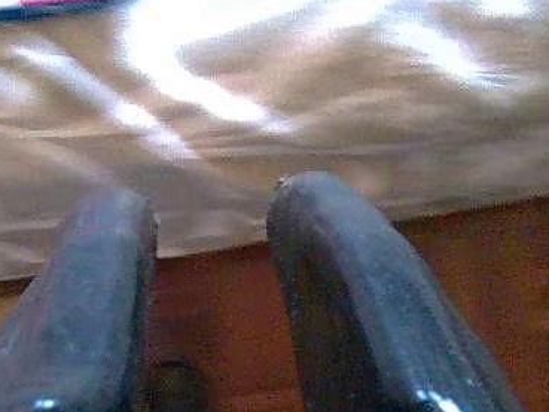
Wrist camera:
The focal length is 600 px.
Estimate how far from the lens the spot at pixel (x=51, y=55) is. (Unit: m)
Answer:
The spot at pixel (x=51, y=55) appears at a camera distance of 0.273 metres.
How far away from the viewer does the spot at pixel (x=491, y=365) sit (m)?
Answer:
The depth of the spot at pixel (x=491, y=365) is 0.064 metres.
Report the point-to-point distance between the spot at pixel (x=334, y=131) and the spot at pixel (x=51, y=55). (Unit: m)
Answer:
The spot at pixel (x=334, y=131) and the spot at pixel (x=51, y=55) are 0.148 metres apart.
